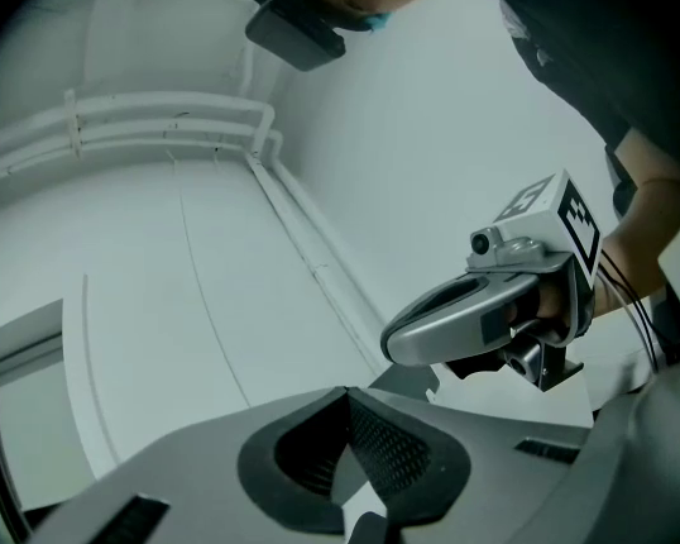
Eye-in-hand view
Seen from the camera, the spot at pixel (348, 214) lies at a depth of 1.140 m.
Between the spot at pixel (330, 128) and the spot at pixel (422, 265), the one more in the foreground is the spot at pixel (422, 265).
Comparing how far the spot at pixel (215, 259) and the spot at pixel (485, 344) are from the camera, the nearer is the spot at pixel (485, 344).
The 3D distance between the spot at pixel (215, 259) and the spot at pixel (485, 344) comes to 0.921 m.
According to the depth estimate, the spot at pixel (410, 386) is 0.673 m from the camera.
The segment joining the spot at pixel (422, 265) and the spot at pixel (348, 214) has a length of 0.532 m.
